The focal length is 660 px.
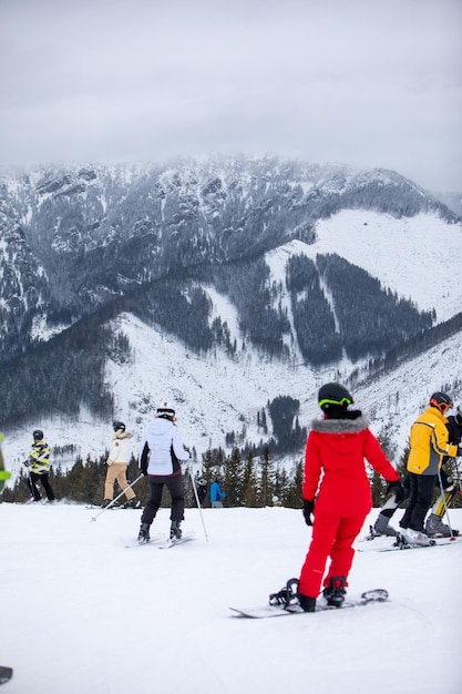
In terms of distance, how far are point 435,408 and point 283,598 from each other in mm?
4697

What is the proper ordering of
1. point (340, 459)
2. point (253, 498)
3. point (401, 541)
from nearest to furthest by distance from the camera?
point (340, 459) → point (401, 541) → point (253, 498)

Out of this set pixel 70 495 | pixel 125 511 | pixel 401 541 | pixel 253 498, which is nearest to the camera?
pixel 401 541

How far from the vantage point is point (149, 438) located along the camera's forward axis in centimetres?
1157

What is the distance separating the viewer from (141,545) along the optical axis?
11469mm

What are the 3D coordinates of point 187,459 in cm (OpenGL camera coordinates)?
(-76, -199, -1165)

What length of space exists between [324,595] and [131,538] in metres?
6.16

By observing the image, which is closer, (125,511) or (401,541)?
(401,541)

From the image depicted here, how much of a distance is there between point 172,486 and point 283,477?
60.8m

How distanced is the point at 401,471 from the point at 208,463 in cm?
2065

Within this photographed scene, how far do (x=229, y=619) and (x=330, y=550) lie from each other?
1265 millimetres

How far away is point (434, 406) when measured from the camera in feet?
34.0

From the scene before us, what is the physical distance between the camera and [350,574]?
856 centimetres

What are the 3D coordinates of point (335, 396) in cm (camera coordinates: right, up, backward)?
(112, -53, -705)

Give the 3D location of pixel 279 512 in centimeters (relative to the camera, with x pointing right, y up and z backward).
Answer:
(126, -428, -1702)

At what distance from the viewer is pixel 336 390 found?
7117 mm

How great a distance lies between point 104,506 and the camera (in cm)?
1742

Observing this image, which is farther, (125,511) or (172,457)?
(125,511)

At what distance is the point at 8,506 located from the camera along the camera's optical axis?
17.8m

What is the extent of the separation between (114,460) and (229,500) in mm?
46949

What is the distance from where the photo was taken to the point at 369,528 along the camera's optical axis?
40.6 ft

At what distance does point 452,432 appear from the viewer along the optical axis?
442 inches
